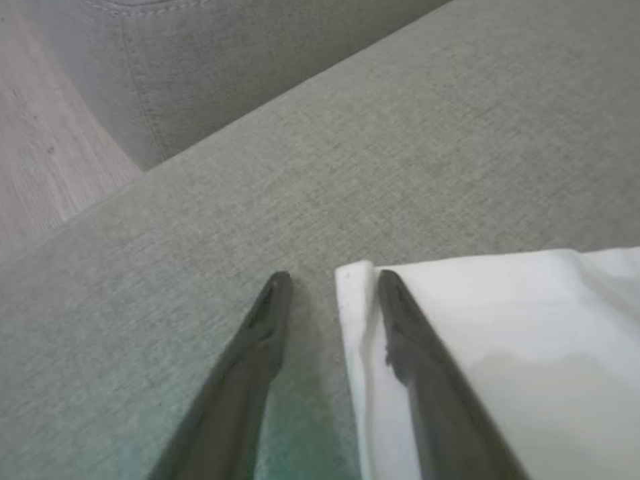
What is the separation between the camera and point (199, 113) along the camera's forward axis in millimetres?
230

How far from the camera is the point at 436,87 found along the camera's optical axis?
185 mm

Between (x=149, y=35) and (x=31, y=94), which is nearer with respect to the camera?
(x=149, y=35)

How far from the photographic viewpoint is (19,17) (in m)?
0.591

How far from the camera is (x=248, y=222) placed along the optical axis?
6.27 inches

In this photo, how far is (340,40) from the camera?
238mm

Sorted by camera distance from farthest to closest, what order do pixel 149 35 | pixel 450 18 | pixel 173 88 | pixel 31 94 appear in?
1. pixel 31 94
2. pixel 173 88
3. pixel 149 35
4. pixel 450 18

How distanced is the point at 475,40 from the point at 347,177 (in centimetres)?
10.5

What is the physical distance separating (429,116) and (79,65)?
0.229m

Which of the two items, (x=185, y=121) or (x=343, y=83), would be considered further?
(x=185, y=121)

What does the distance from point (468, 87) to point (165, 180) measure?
0.174 m

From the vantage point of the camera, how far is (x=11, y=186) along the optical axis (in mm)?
501

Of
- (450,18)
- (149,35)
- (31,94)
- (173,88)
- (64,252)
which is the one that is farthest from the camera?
(31,94)

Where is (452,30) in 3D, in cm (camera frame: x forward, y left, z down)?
(16.2, -6.6, -10.5)

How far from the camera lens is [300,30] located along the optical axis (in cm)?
22.0

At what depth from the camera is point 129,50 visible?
198 mm

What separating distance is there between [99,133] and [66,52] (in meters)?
0.353

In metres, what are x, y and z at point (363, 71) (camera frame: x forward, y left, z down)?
(0.166, -0.022, -0.084)

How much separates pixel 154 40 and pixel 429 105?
16.2cm

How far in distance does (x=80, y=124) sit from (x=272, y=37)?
0.477m

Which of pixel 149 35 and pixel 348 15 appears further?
pixel 348 15

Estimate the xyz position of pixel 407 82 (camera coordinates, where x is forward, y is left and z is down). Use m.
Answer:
(0.187, -0.050, -0.089)

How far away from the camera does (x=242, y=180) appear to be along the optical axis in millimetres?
174
